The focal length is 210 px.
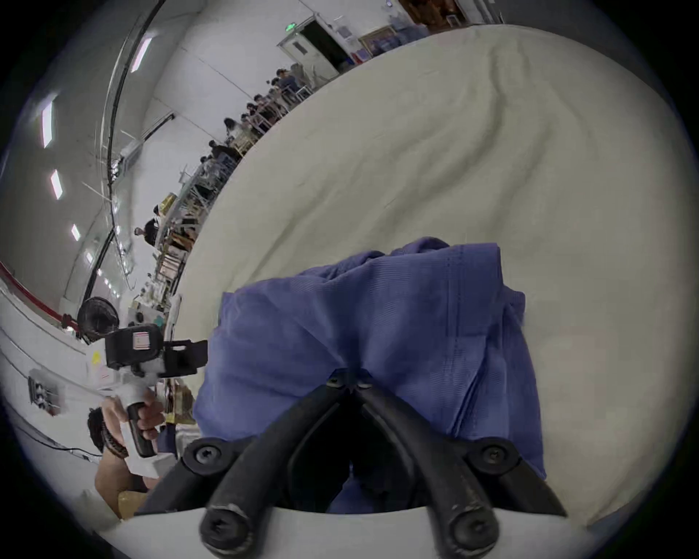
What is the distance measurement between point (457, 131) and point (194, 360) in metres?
0.42

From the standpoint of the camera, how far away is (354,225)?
184 millimetres

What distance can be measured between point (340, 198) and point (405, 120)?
0.14 m

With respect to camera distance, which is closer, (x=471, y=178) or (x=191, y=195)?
(x=471, y=178)

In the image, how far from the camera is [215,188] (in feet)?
18.77

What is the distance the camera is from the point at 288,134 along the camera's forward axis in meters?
0.58

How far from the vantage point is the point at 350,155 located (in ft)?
0.81

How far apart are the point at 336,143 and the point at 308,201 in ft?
0.43

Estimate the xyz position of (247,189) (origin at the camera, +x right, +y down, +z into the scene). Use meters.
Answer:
(-0.311, -0.276, 0.546)

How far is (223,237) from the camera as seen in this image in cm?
49.3

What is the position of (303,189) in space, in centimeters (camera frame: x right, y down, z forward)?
(-6.7, -13.3, 28.3)

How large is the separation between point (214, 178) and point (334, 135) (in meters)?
7.11

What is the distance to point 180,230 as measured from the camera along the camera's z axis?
3.01 metres

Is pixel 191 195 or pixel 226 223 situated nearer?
pixel 226 223

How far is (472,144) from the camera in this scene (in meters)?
0.14

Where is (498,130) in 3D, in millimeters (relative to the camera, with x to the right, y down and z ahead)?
(138, -138, 125)

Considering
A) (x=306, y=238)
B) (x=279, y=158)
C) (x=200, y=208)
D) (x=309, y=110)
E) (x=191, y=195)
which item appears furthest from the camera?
(x=191, y=195)

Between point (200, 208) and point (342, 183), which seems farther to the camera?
point (200, 208)

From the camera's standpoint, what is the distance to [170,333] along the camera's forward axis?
58.6cm

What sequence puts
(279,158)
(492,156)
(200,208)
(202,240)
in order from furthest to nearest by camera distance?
(200,208)
(202,240)
(279,158)
(492,156)

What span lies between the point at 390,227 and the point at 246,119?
6458mm

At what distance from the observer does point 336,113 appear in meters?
0.39

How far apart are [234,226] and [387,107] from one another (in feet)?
1.39
